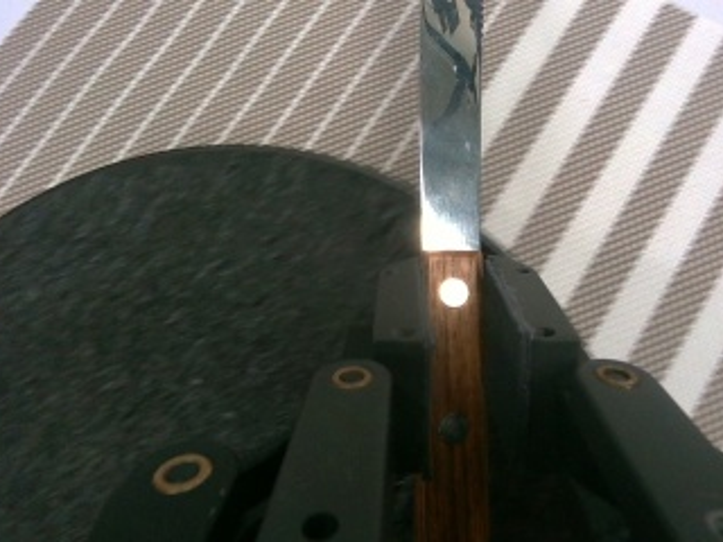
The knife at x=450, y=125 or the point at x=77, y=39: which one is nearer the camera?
knife at x=450, y=125
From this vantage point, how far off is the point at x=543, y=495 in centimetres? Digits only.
9.2
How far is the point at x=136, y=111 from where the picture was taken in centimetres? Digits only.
17.1
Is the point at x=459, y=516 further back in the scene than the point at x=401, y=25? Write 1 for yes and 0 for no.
0
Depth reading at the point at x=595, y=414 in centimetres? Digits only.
6.0
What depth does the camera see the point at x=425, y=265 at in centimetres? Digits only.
9.6
